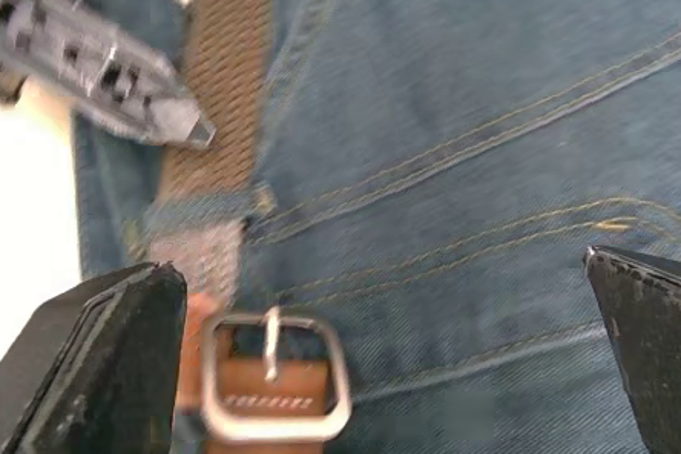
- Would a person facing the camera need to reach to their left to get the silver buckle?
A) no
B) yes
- A)
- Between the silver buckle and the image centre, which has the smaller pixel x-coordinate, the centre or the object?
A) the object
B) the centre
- A)
